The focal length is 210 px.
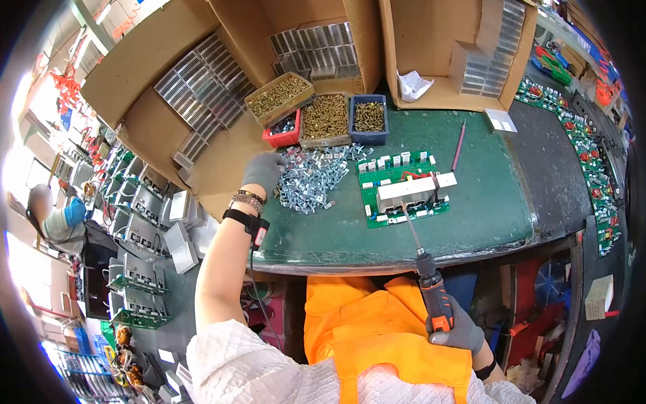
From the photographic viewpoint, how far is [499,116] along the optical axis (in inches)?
16.41

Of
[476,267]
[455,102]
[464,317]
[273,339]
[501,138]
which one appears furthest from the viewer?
[476,267]

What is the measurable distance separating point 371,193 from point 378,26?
0.46 m

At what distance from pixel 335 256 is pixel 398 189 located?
0.609 feet

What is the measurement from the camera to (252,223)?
37.3 centimetres

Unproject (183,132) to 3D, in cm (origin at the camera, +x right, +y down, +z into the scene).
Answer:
(-48.4, -23.6, 57.2)

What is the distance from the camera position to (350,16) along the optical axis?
1.033ft

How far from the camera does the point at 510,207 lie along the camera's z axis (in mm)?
358

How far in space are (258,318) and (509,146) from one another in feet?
3.68

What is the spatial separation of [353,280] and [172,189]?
0.66 metres

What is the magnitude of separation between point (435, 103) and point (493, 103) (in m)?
0.25

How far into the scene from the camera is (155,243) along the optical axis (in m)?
0.50

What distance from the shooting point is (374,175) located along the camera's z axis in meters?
0.46

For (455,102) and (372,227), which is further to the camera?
(455,102)

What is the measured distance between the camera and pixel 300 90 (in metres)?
0.50

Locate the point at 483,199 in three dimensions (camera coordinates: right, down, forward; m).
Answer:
(0.380, -0.001, 0.385)

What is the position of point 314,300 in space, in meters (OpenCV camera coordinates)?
(-0.021, 0.253, 0.495)

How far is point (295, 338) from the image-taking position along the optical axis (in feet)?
2.42

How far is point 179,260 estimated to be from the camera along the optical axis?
47.7 cm

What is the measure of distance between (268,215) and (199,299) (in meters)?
0.27

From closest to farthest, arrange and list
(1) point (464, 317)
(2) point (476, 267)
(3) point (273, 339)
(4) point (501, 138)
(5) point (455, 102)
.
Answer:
(1) point (464, 317) < (4) point (501, 138) < (5) point (455, 102) < (3) point (273, 339) < (2) point (476, 267)

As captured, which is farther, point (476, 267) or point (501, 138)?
point (476, 267)

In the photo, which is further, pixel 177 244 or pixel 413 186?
pixel 177 244
